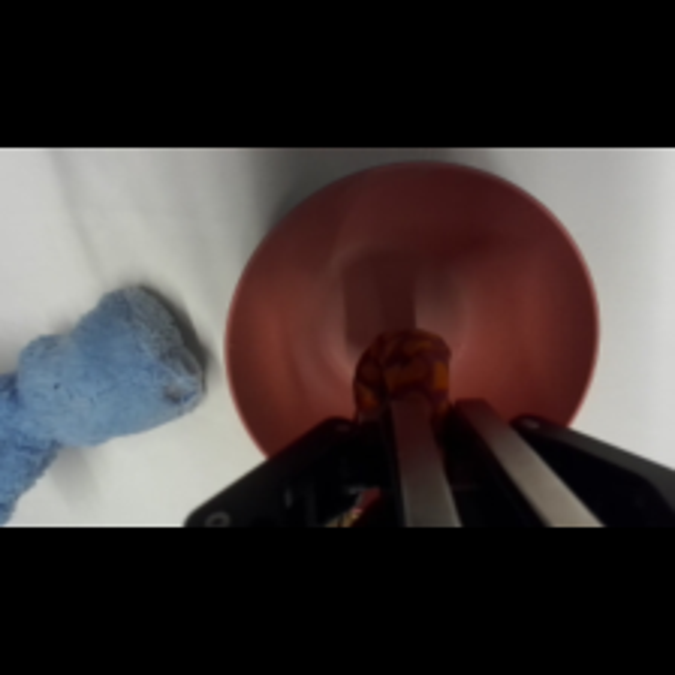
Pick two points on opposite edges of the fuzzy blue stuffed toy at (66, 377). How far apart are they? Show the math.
Physical size ≈ 6.5 cm
Opposite edges: (42, 338), (105, 440)
Apparent size = √((105 - 42)² + (440 - 338)²) = 120 px
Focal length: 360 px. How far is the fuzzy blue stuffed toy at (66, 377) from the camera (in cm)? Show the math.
Depth = focal length · physical size / apparent size = 360 · 6.5 / 120 = 19.5 cm
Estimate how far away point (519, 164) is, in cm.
19.7
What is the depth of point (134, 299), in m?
0.198
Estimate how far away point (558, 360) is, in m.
0.184
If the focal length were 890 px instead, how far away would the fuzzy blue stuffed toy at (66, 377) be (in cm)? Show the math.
Depth = focal length · physical size / apparent size = 890 · 6.5 / 120 = 48.2 cm
